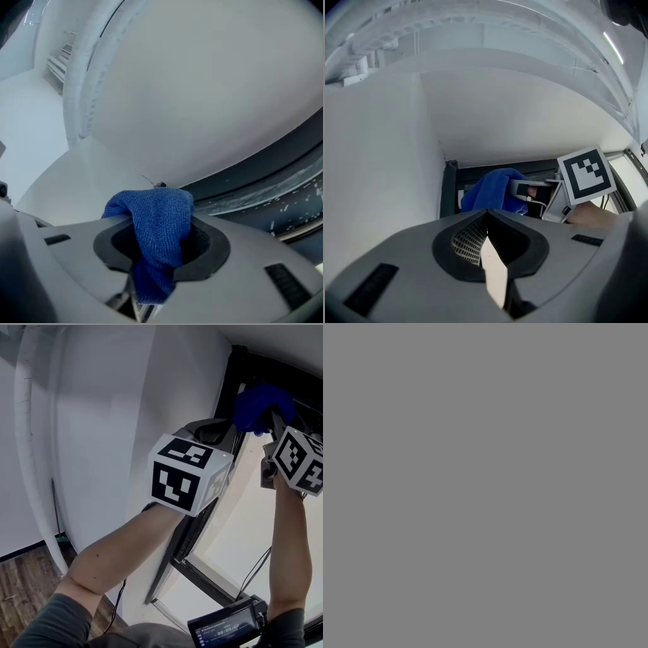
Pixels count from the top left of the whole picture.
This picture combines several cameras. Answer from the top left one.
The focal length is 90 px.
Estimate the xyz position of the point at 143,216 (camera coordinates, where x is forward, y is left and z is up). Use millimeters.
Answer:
(73, 15, -46)

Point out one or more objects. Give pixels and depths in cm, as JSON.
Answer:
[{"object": "cloth", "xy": [156, 229], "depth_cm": 6.8}]

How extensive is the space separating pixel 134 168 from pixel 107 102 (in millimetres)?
174

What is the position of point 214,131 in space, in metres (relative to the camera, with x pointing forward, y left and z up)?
(0.132, -0.081, 0.046)

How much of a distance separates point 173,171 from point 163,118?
4.72 inches

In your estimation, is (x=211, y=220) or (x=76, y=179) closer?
(x=211, y=220)

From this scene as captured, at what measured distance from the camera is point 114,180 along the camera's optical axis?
0.24 metres

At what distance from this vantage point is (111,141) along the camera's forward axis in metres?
0.21

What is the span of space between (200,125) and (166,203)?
11.9 cm

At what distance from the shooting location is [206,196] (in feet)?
0.51

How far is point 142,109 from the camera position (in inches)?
5.62

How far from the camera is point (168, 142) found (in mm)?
172

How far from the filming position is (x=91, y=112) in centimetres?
17.3

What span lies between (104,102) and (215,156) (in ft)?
0.76

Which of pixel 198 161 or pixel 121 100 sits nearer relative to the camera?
pixel 121 100

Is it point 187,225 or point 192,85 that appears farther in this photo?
point 192,85

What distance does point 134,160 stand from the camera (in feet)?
0.78

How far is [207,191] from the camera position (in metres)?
0.16
